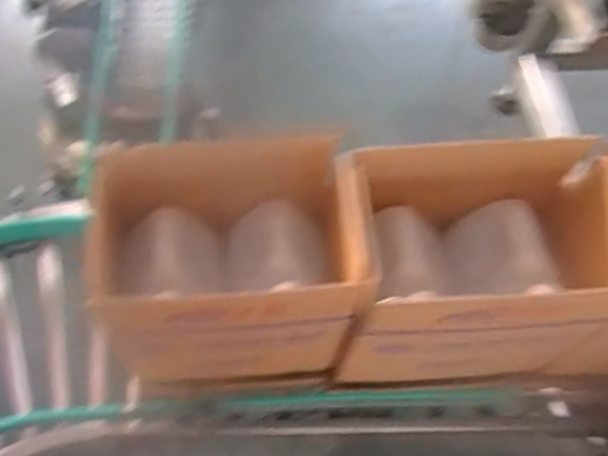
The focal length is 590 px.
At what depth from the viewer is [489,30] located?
1.556 meters

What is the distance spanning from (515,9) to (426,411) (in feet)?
3.188

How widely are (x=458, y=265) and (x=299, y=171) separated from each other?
323 mm

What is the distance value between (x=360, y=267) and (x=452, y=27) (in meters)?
1.810

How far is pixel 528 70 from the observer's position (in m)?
1.828

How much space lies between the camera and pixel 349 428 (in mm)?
1120

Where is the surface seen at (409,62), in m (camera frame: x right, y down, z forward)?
(0.395, -0.636, 2.378)

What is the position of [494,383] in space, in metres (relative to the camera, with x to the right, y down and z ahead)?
(0.336, 0.280, 1.092)

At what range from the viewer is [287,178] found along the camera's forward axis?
0.904 metres

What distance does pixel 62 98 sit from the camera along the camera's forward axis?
4.582 ft

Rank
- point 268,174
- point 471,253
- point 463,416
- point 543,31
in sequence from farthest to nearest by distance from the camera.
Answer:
point 543,31, point 463,416, point 471,253, point 268,174

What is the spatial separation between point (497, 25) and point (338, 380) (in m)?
1.004

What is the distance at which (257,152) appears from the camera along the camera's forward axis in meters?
0.873

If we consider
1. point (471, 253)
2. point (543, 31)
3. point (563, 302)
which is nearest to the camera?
point (563, 302)

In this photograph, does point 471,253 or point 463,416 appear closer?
point 471,253

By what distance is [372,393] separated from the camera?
1076 millimetres

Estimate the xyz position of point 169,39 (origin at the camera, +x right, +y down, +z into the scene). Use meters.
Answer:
(-0.356, -0.492, 1.528)

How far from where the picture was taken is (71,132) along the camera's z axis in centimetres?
146.9

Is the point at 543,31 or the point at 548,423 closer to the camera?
the point at 548,423

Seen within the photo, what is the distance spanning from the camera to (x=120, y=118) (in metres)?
1.461

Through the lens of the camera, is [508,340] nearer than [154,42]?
Yes

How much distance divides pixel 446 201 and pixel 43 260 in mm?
831

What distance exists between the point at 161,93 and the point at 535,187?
3.093 feet
